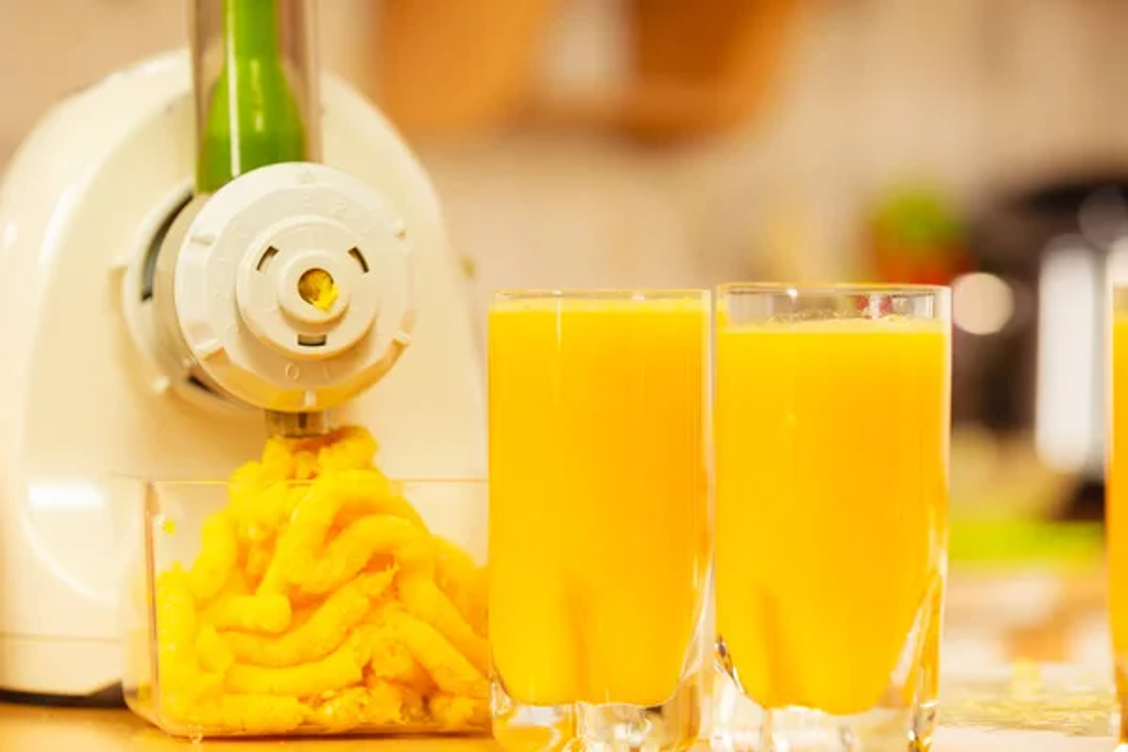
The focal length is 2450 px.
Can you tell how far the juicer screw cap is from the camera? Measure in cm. 72.6 centimeters
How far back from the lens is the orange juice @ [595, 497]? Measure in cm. 69.1 centimeters
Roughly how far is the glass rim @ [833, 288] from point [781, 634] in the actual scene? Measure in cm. 9.8 centimeters
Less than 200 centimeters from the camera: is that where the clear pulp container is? yes
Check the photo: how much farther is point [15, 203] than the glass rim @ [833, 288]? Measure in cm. 14.1 centimeters
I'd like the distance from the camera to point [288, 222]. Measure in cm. 73.3 centimeters
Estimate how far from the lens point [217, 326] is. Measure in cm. 72.8 centimeters
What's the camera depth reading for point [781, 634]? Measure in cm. 68.4 centimeters
